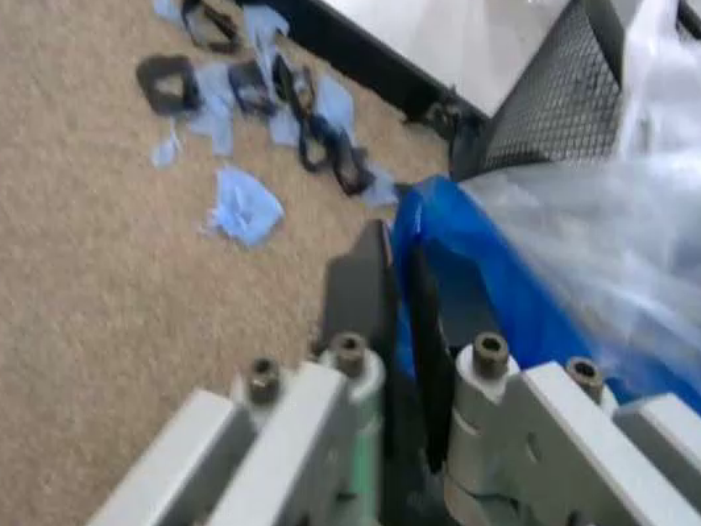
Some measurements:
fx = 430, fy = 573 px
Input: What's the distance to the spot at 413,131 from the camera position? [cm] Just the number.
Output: 54.6
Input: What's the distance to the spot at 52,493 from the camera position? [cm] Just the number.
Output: 25.1
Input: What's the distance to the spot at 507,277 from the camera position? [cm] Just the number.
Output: 13.2
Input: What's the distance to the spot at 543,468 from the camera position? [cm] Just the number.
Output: 7.2
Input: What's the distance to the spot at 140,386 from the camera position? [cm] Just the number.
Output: 29.3
